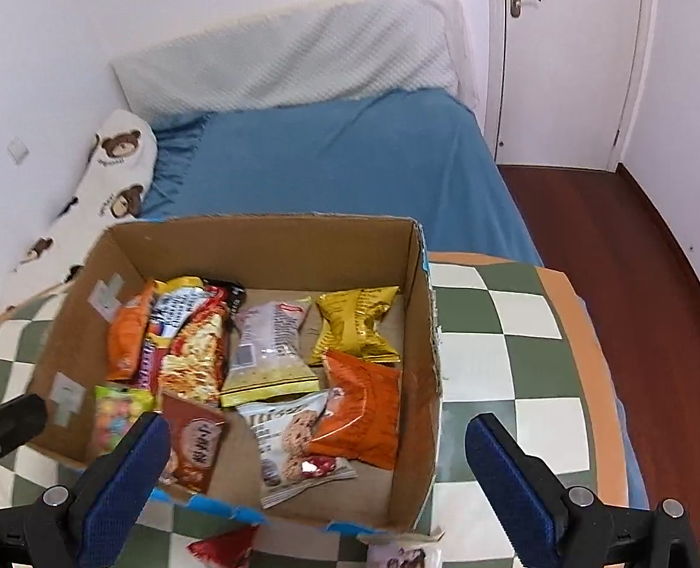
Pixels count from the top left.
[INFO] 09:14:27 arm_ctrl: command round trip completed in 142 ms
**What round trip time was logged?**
142 ms

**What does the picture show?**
A cardboard box of packaged snacks sits on a green and white checkered surface in front of a bed with a blue cover, with gripper jaws at the edges.

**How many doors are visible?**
One

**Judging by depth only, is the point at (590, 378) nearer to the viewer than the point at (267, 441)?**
Nope

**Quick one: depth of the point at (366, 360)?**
33.6cm

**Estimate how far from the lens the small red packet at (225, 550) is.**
24.9cm

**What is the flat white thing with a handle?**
A door

